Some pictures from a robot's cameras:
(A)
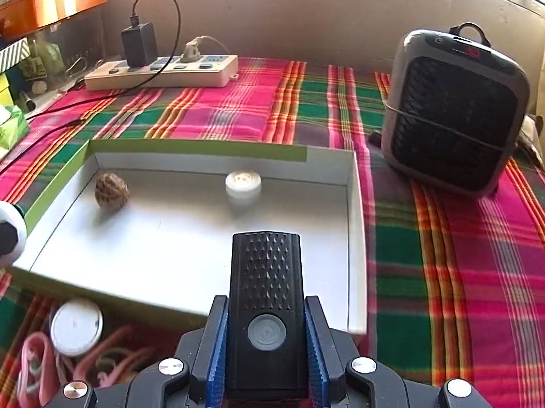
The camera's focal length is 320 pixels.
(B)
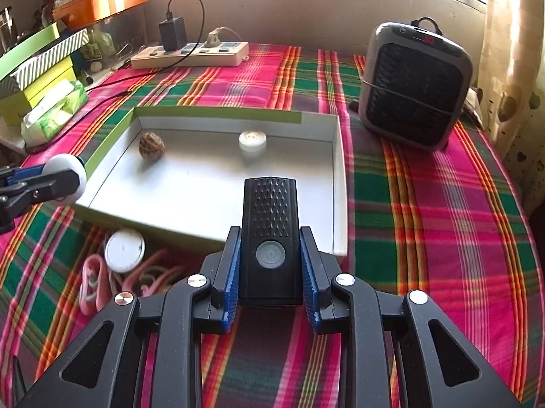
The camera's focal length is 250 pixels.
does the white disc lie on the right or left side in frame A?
left
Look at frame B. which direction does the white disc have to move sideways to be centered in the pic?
right
